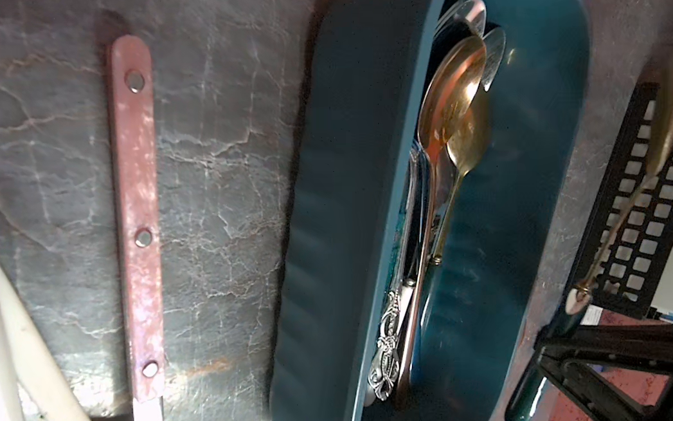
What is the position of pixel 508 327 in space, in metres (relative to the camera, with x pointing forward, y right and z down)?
(0.274, 0.107, 0.070)

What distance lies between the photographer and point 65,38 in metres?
0.125

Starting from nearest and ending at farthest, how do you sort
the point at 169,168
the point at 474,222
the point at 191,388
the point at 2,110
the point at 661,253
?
1. the point at 2,110
2. the point at 169,168
3. the point at 191,388
4. the point at 474,222
5. the point at 661,253

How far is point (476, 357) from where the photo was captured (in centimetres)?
28.4

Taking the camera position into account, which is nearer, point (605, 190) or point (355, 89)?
point (355, 89)

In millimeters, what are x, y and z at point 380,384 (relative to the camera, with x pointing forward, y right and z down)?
(256, 27, 99)

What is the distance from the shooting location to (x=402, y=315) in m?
0.263

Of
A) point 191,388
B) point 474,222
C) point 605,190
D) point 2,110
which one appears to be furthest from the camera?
point 605,190

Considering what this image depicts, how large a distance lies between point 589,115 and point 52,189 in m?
0.502

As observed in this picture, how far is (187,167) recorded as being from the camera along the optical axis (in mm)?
159

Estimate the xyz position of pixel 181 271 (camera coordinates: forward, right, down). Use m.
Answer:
(0.165, -0.061, 0.023)

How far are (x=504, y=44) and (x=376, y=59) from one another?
0.136m

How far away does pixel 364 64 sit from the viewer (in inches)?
6.29

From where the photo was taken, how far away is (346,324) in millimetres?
160

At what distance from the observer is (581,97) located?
0.825ft

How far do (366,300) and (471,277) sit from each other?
160 millimetres

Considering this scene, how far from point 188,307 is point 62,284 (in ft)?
0.160

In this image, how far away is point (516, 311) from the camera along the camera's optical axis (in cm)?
27.1

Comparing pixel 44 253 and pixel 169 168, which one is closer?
pixel 44 253

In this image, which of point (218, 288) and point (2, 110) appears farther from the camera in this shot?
point (218, 288)

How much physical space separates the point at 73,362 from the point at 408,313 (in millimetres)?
185

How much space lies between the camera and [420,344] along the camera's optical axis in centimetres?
28.2

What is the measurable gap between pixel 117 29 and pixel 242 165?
0.062 metres
